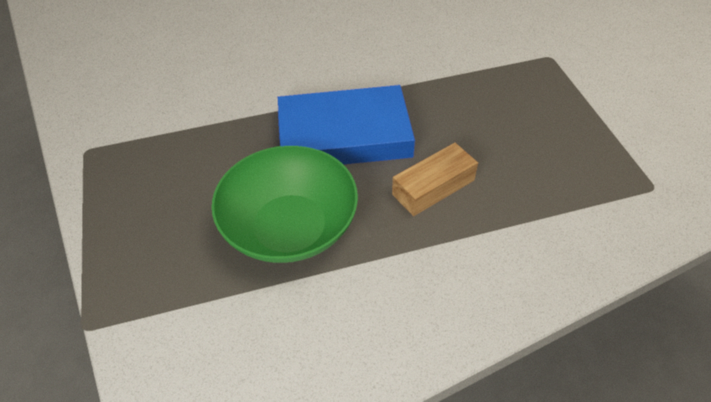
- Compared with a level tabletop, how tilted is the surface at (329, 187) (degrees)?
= 45
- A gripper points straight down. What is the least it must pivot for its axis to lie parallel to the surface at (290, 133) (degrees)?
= 90
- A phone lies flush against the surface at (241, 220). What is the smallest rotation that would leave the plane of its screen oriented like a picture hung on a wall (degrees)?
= 49
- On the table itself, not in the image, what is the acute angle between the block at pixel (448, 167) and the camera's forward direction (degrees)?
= 56
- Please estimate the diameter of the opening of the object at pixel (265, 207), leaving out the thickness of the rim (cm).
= 15.4
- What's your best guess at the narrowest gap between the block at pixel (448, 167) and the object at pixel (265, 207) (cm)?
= 5.3
